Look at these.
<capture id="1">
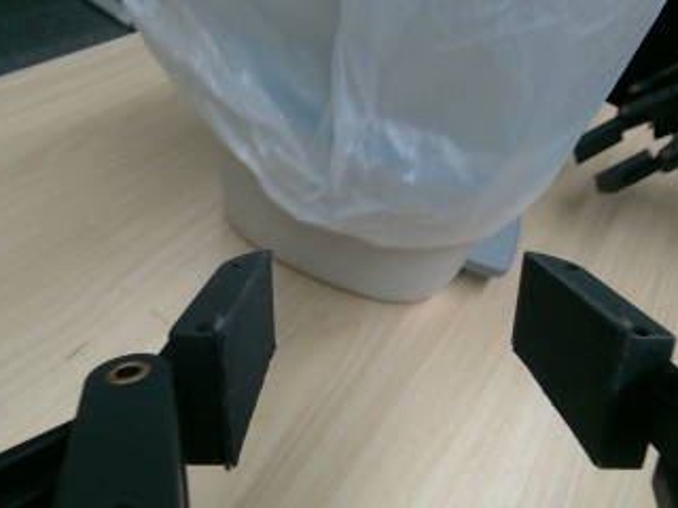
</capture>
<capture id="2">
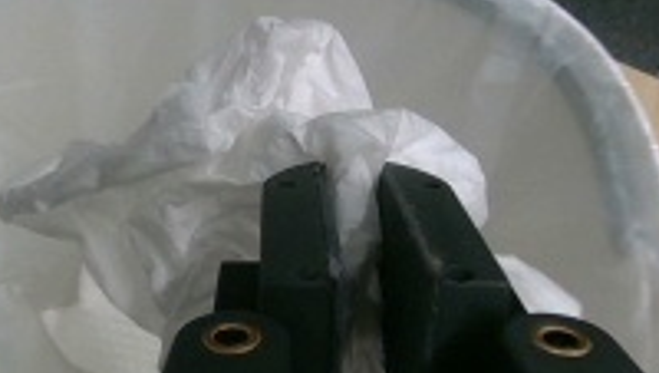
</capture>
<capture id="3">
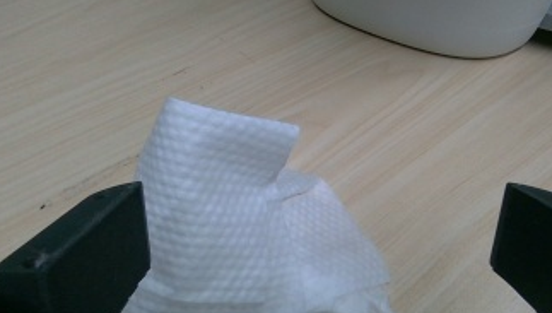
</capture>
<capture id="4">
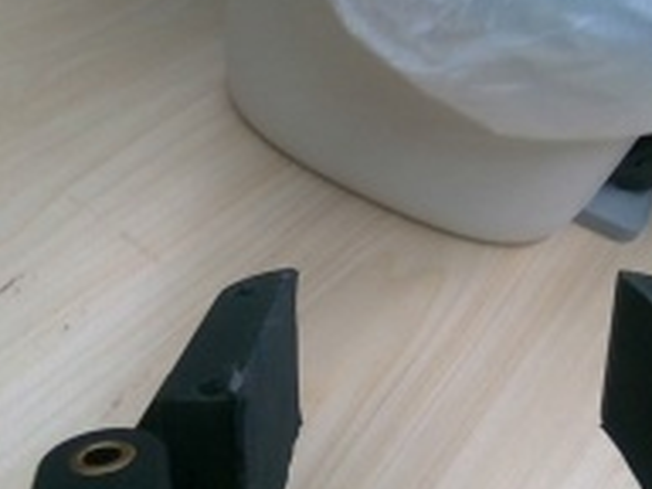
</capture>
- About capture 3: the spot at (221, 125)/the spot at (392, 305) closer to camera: spot at (221, 125)
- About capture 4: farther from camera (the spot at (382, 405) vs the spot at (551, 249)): spot at (551, 249)
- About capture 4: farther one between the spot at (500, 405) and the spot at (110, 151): spot at (110, 151)
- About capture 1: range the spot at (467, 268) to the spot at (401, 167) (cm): 15.6
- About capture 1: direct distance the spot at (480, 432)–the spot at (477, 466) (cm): 1.9
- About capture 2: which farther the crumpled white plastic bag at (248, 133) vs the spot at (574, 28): spot at (574, 28)
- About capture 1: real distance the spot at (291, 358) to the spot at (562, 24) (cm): 21.3
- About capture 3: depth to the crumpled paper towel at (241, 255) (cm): 12.7
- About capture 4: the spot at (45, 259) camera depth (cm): 27.1
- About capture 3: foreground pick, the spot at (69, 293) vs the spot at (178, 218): spot at (69, 293)
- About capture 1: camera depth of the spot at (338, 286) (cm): 31.1
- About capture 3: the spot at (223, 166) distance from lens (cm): 12.3
